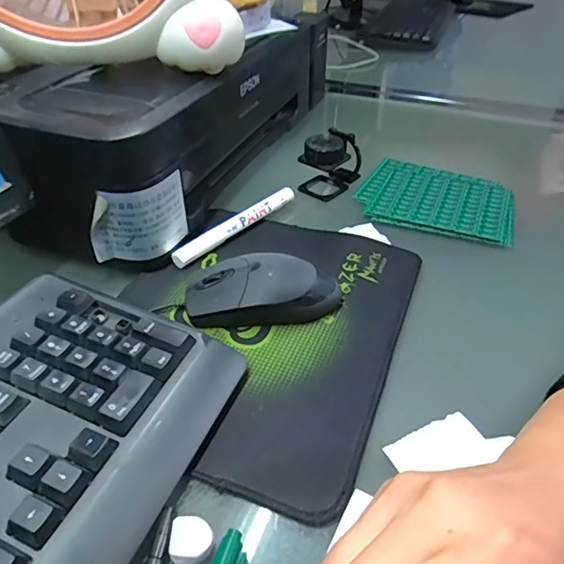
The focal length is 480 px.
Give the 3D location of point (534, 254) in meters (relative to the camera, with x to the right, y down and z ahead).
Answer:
(0.219, -0.024, 0.420)

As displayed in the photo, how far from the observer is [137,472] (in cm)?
24.4

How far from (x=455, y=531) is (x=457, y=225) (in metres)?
0.34

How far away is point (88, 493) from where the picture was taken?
231 millimetres

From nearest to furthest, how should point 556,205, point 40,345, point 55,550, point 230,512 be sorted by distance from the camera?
point 55,550, point 230,512, point 40,345, point 556,205

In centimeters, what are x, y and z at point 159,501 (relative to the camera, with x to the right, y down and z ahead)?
(-6.1, 11.1, 24.3)

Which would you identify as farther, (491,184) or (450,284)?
(491,184)

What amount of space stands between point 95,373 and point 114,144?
0.502 ft

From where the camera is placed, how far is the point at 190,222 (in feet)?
1.36

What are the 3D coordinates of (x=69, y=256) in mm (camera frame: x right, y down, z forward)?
(-178, -21, 406)

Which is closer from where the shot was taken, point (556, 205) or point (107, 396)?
point (107, 396)

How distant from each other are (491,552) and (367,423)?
14.9 centimetres

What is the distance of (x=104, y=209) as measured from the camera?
0.35 m

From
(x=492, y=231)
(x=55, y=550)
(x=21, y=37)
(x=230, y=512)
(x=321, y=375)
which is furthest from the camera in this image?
(x=492, y=231)

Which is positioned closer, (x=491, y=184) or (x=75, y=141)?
(x=75, y=141)

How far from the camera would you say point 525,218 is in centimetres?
45.4

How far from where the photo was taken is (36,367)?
27.1cm

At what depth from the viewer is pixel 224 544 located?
0.23 metres

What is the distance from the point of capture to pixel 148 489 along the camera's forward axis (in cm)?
24.3

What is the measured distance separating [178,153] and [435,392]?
252 mm

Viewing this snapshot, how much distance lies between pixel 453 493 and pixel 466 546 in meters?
0.02

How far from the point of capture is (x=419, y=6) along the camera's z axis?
1.08 metres

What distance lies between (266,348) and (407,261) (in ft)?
0.49
